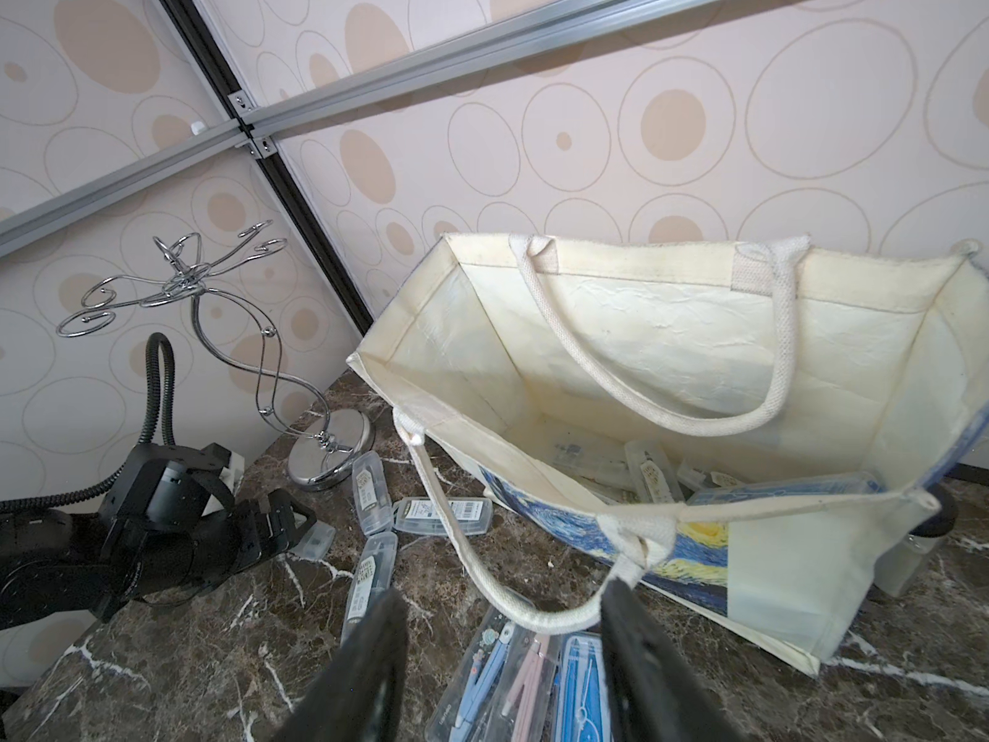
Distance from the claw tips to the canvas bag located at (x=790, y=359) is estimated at 25.4 cm.
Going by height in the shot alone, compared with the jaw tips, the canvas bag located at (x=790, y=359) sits higher.
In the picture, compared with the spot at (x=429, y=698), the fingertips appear higher.
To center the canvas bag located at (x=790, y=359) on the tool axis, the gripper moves 18.1 cm right and 2.5 cm down.
